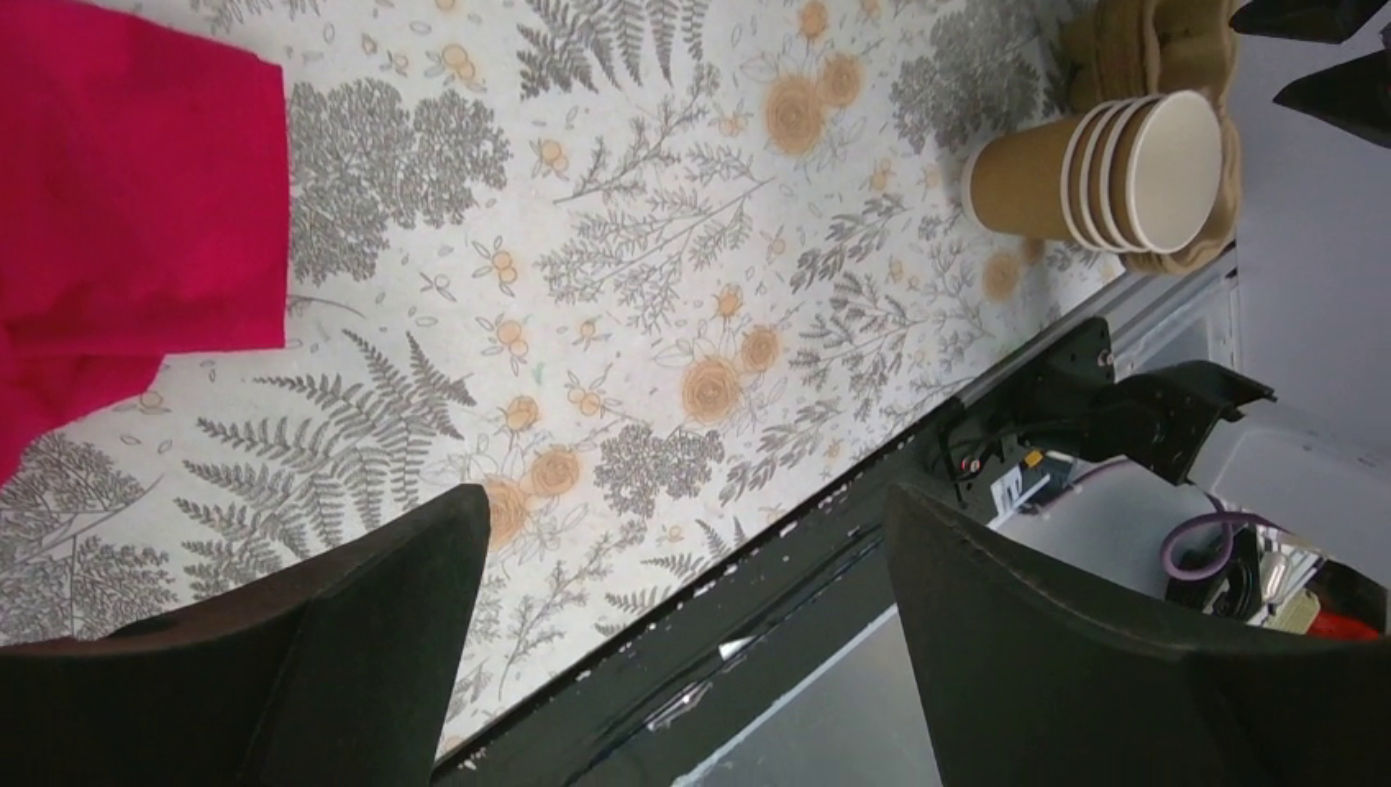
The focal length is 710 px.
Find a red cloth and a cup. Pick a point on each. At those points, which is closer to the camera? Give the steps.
Red cloth: at (141, 115), depth ≈ 26.9 cm
Cup: at (1167, 163), depth ≈ 39.2 cm
Comparison: 26.9 < 39.2
Closer to the camera: red cloth
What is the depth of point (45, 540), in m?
0.292
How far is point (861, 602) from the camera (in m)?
0.531
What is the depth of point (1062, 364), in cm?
57.4
